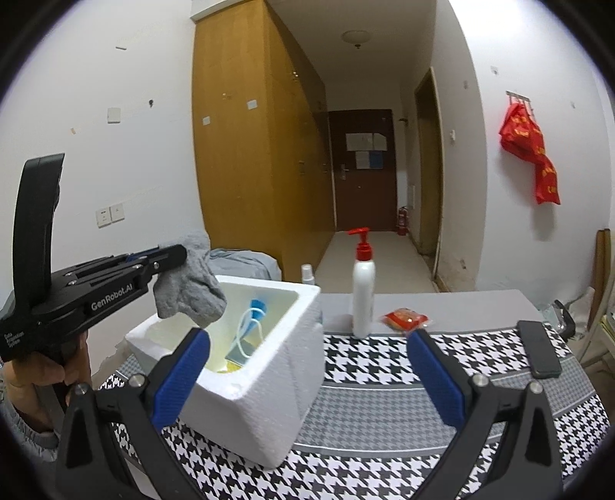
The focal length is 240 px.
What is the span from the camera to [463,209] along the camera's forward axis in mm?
1375

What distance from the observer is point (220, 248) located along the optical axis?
166.6 cm

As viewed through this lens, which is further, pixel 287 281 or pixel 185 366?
pixel 287 281

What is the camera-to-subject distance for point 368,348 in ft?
1.286

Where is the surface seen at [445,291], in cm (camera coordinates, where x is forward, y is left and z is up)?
(175.9, -117.2, -25.2)

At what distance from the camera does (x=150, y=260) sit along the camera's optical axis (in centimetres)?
15.6

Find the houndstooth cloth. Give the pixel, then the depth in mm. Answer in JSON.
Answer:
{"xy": [384, 362], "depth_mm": 353}

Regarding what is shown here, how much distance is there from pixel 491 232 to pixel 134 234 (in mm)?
1997

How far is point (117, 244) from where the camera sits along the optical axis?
899mm

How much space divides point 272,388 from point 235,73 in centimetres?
172.2

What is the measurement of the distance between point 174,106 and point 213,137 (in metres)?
0.382

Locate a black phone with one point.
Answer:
(538, 348)

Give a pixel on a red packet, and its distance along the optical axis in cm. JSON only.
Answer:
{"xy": [406, 319], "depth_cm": 41.8}

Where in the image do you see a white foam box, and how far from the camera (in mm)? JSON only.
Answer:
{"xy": [269, 389], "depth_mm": 172}

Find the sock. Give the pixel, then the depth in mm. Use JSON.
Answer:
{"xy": [190, 287], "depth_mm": 198}

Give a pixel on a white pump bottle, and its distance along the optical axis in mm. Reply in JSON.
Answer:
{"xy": [363, 292], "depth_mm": 383}

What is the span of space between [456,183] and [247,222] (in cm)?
156.2

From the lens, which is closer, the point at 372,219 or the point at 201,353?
the point at 201,353

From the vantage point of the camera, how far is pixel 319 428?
252 mm

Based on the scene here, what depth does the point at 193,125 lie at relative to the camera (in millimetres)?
1338

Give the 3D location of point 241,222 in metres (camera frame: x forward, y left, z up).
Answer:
(1.545, 0.450, 0.264)

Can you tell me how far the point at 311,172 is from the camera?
233.3 cm

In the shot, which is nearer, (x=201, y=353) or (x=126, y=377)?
(x=201, y=353)
